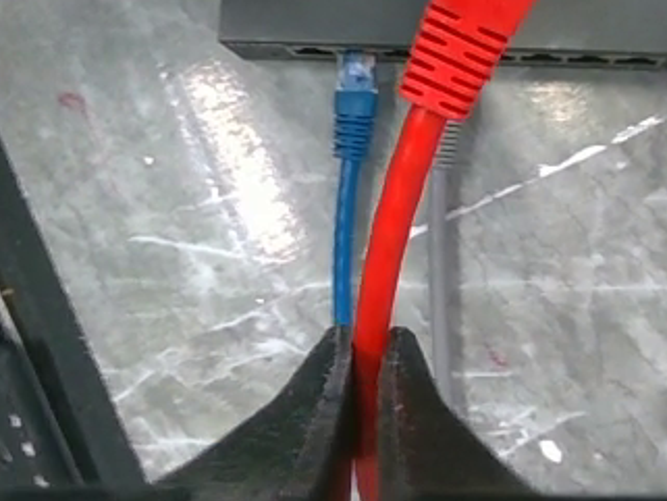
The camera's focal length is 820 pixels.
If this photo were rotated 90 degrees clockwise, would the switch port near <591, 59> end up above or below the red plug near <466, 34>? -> below
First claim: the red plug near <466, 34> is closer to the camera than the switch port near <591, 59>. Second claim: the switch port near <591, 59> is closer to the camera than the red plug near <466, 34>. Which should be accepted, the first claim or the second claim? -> the first claim
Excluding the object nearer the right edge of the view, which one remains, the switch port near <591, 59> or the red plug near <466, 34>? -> the red plug
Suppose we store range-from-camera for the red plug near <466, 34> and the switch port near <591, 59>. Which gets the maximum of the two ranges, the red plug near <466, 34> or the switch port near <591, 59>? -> the switch port
